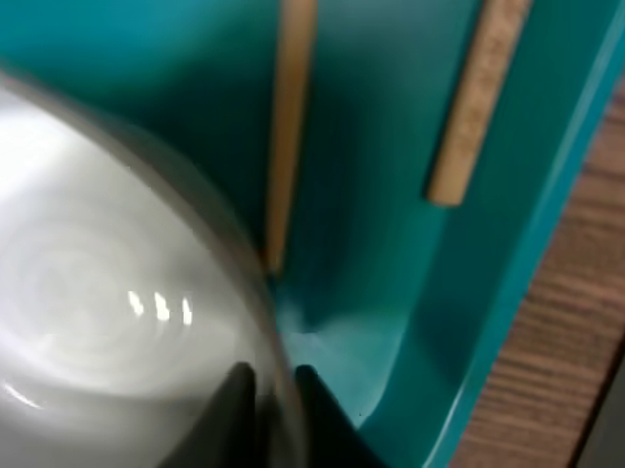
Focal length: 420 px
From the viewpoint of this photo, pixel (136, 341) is four inches away.
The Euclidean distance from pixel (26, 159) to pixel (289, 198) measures two inches.
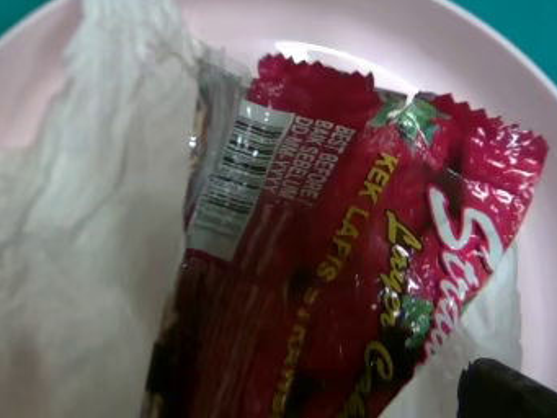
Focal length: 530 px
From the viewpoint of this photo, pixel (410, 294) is four inches away.
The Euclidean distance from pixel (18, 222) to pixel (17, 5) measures three inches.
